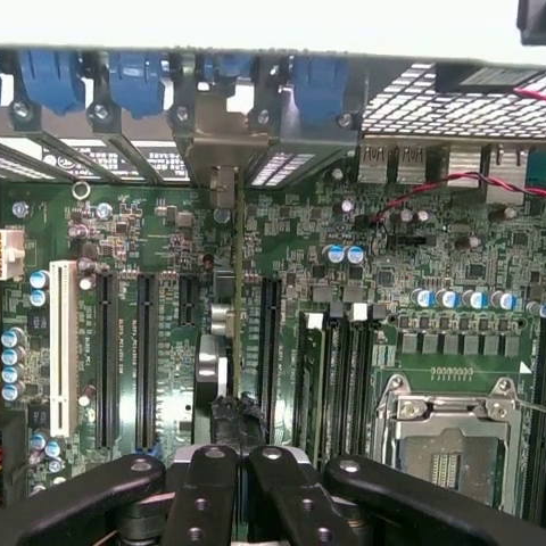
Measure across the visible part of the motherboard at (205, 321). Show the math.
Real size ≈ 31.1 cm
Opposite edges: (4, 312), (538, 336)
Size in pixels = √((538 − 4)² + (336 − 312)²) = 535 px
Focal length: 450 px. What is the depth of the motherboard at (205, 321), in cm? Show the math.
Distance = focal length × real size / size in pixels = 450 × 31.1 / 535 = 26.2 cm
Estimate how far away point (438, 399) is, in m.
0.257
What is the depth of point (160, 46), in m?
0.081
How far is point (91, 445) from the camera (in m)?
0.264
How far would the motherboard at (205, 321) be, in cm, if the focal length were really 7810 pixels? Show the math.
Distance = focal length × real size / size in pixels = 7810 × 31.1 / 535 = 454.0 cm
